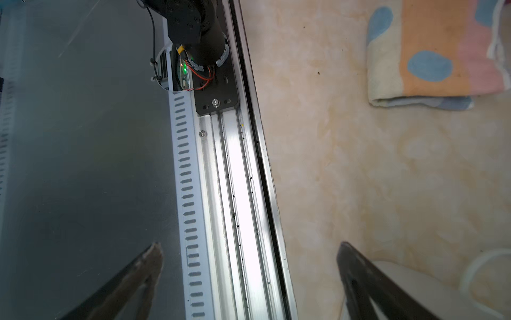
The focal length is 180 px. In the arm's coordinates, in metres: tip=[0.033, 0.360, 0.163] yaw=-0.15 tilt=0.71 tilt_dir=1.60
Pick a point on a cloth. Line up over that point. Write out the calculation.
Cloth: pixel (435, 50)
Spot straight below the gripper: (267, 221)
Gap right in the image ≈ 0.204 m
Gap up in the image ≈ 0.187 m
Image right, in the arm's axes = (cos(yaw), sin(yaw)) = (cos(-0.15), sin(-0.15)) = (0.989, -0.149)
Image up, in the arm's axes = (-sin(yaw), cos(yaw)) = (0.149, 0.989)
Move = gap right × image right + gap up × image up = 0.204 × (0.989, -0.149) + 0.187 × (0.149, 0.989) = (0.230, 0.155) m
Target = tip + move = (0.033, 0.360) + (0.230, 0.155) = (0.263, 0.515) m
Length of the move = √(0.230² + 0.155²) = 0.277 m
Already lined up (within 0.02 m)? 0.277 ≥ 0.02, so no
